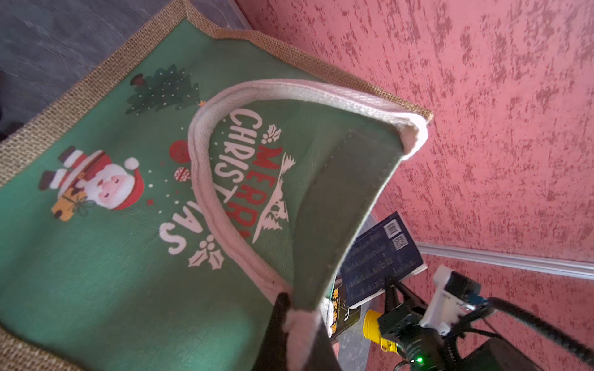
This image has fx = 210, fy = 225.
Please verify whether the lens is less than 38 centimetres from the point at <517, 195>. no
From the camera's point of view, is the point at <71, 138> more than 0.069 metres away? yes
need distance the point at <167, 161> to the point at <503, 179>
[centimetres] 68.7
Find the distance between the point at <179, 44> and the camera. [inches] 8.5
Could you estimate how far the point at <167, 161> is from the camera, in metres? 0.166
